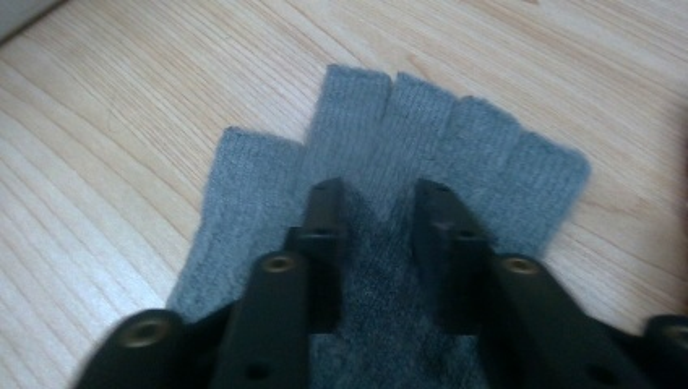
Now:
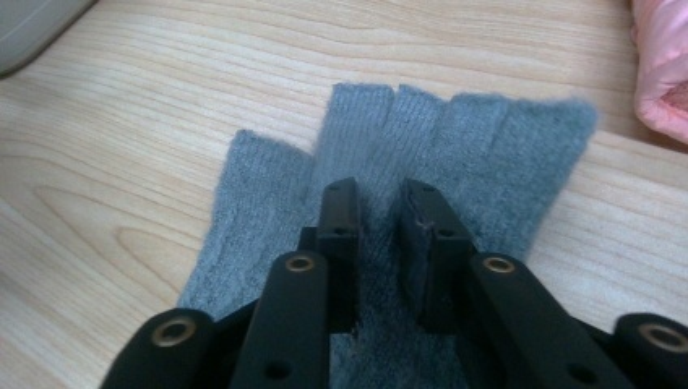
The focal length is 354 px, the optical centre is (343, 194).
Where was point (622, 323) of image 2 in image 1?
on the gripper
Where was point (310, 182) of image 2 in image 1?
moved
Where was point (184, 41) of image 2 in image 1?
[48, 203]
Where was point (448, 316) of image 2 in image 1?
on the gripper
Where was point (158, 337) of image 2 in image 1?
on the gripper
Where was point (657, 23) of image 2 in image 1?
out of view
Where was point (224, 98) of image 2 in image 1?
[57, 351]
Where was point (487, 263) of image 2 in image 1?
on the gripper
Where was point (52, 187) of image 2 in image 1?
out of view
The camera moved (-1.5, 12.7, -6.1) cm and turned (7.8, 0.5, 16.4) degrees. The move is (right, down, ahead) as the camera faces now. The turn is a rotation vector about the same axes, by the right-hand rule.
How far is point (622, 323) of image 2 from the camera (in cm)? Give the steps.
In image 1: it moves with the camera, so can't triangulate
Depth by eye ~ 5.5 cm
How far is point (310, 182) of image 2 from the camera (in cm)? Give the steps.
In image 1: it moved, so can't triangulate
Depth by eye ~ 11.1 cm
